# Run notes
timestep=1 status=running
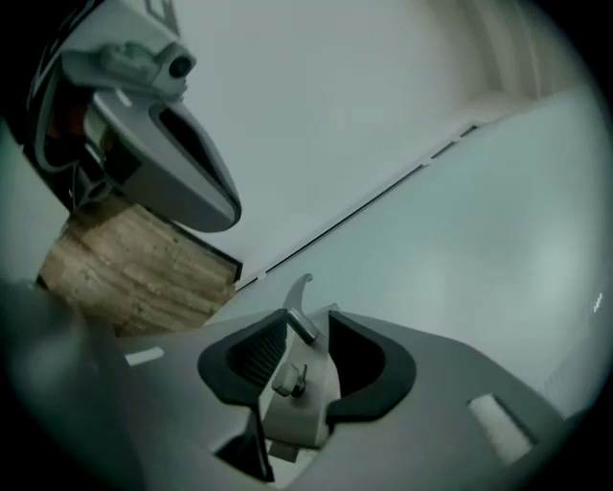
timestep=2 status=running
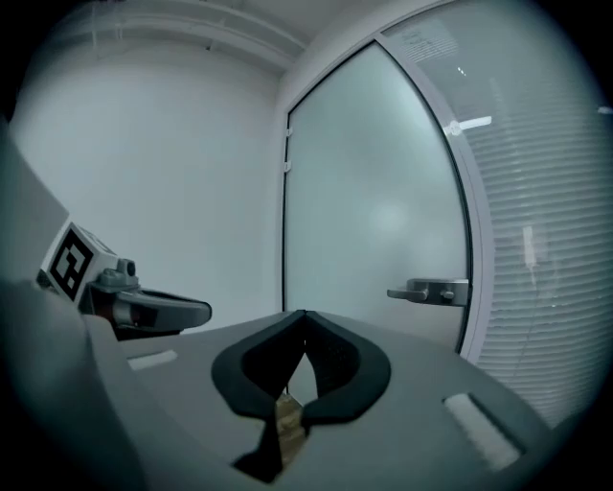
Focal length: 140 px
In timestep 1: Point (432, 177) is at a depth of 0.594 meters.
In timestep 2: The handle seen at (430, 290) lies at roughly 0.288 meters from the camera.
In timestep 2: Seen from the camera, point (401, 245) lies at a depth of 0.376 meters.
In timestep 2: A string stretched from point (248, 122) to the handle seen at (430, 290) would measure 1.547 meters.
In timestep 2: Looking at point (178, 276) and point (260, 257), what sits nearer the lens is point (178, 276).
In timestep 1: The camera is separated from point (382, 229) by 0.644 meters.
